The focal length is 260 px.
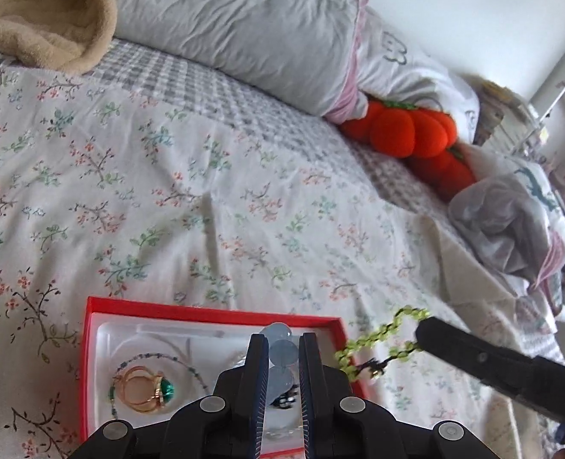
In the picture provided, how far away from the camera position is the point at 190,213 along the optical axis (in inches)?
13.27

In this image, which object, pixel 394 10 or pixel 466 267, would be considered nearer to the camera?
pixel 466 267

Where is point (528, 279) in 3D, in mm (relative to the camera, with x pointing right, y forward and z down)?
(595, 588, 106)

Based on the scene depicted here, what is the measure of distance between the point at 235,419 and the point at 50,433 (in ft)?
0.503

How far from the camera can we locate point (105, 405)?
13.0 centimetres

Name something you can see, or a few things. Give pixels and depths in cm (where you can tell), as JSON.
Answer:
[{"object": "grey pillow", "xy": [236, 29], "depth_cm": 54.1}, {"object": "beige blanket", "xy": [22, 16]}, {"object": "blue bracelet", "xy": [283, 352]}]

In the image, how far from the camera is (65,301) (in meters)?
0.183

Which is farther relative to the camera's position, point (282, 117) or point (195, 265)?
point (282, 117)

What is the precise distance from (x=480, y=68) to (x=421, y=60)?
518mm

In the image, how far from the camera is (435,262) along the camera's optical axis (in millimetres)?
528

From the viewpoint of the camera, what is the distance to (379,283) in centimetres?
40.5

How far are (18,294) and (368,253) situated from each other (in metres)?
0.449

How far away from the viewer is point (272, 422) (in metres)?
0.169

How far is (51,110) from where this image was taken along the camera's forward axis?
0.288 m

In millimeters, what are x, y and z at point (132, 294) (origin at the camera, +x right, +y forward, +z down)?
(-113, 217, 47)

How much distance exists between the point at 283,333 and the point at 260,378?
0.120ft

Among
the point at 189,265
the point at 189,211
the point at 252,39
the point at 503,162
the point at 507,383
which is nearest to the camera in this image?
the point at 507,383

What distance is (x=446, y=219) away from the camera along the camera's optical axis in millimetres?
687
